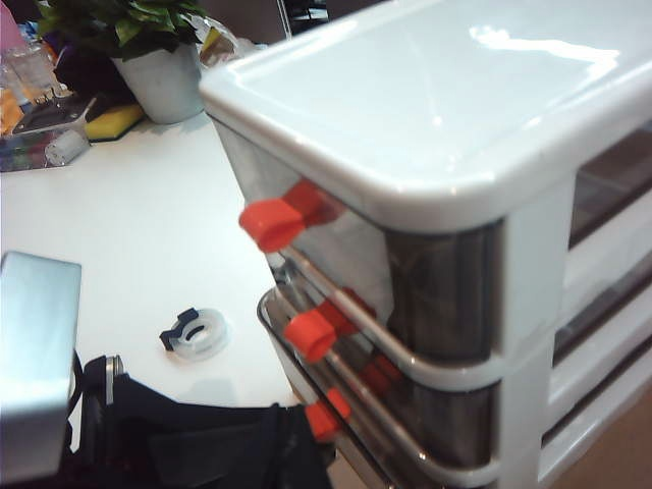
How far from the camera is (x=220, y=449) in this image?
19.0 centimetres

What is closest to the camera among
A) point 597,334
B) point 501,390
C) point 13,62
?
point 501,390

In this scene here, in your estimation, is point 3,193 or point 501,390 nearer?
point 501,390

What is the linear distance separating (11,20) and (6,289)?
1854 mm

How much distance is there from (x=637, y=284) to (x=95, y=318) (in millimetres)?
476

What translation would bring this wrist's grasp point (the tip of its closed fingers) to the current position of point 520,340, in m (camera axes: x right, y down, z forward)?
(0.055, -0.013, 0.018)

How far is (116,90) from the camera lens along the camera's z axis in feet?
3.174

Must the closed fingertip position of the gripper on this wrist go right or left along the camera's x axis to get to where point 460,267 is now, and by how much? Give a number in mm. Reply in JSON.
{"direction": "right", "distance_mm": 37}

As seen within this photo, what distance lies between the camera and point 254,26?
1204 millimetres

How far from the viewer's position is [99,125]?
90.8 cm

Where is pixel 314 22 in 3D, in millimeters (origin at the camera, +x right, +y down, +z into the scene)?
(-48, -605, 1278)

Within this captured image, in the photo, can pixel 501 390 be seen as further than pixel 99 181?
No

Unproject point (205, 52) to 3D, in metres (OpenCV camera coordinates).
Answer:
(-0.323, -0.487, 1.188)

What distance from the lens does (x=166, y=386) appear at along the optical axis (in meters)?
0.388

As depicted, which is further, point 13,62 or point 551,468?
point 13,62

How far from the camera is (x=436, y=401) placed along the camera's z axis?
13.1 cm

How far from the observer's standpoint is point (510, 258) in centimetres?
9.6

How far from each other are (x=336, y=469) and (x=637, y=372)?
189 millimetres

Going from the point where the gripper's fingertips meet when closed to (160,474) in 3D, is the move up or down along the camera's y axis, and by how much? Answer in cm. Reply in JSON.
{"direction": "down", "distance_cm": 5.4}

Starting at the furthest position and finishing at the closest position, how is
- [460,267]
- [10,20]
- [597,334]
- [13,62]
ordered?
[10,20]
[13,62]
[597,334]
[460,267]

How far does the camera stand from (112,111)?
0.949 meters

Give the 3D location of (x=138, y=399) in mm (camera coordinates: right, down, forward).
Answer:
(-80, 64, 191)

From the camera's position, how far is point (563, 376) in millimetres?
150

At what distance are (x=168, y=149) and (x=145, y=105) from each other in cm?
16.9

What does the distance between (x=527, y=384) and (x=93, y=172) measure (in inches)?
32.68

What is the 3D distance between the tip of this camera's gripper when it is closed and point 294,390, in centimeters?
26.5

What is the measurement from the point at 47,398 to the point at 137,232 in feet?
1.680
